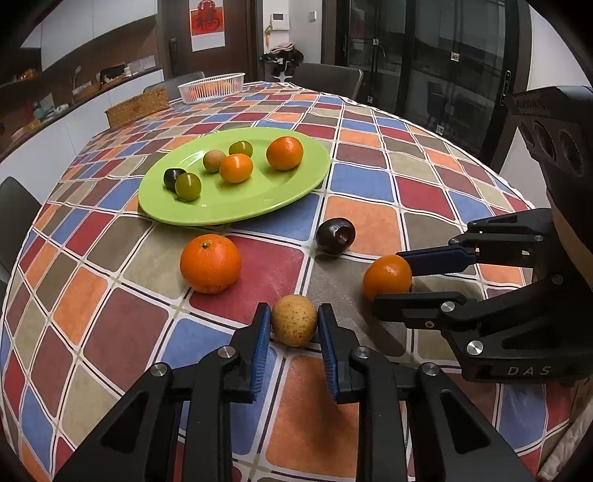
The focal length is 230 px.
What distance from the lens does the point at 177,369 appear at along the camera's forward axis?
0.227 feet

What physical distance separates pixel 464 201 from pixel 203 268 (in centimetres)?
29.8

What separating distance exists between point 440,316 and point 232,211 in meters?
0.159

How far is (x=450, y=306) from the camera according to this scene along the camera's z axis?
0.084 meters

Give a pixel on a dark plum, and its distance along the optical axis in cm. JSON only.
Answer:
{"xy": [335, 235], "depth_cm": 15.4}

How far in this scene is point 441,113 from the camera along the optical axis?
95.1 cm

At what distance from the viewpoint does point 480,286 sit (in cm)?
14.5

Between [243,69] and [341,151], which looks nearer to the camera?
[341,151]

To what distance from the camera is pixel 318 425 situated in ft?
0.304

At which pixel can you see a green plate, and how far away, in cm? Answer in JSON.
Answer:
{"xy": [259, 208], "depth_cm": 17.3}

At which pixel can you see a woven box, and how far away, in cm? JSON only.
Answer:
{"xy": [137, 106], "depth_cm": 56.2}

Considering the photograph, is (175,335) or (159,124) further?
(159,124)

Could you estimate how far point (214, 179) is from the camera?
234 mm

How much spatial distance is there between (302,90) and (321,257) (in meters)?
0.776

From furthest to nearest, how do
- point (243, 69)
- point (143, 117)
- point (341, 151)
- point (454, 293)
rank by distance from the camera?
1. point (243, 69)
2. point (143, 117)
3. point (341, 151)
4. point (454, 293)

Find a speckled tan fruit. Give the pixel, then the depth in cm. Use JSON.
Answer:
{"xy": [295, 325], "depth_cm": 11.0}

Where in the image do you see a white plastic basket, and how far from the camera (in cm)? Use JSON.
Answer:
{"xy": [211, 87], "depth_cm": 60.2}

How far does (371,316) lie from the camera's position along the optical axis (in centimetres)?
13.5

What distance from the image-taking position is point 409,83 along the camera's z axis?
1019 mm

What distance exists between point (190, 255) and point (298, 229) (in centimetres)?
9.0

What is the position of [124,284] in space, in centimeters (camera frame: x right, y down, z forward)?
(-13.9, 2.7, 14.8)

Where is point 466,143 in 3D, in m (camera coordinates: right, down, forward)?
(1.000, -0.629, 0.924)
